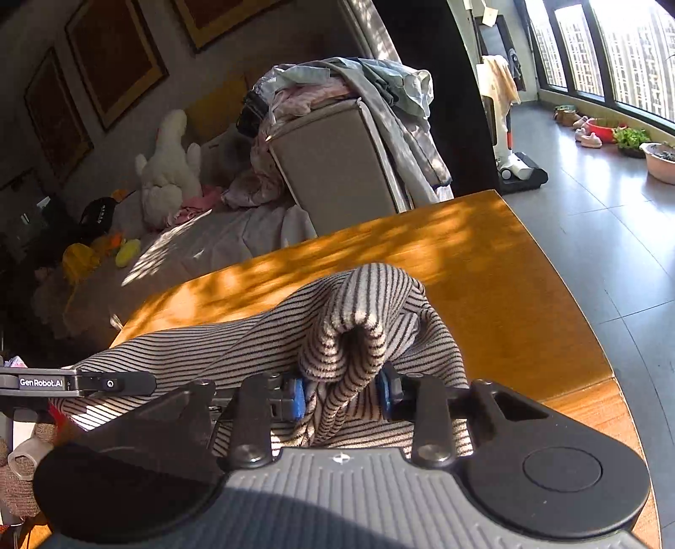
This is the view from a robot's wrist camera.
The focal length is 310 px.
Input: Does this frame include the table? Reply YES or NO.
Output: YES
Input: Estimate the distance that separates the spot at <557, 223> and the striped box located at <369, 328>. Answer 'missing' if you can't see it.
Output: missing
Input: closest to cam between the spot at <176, 130> and the spot at <256, 284>?
Output: The spot at <256, 284>
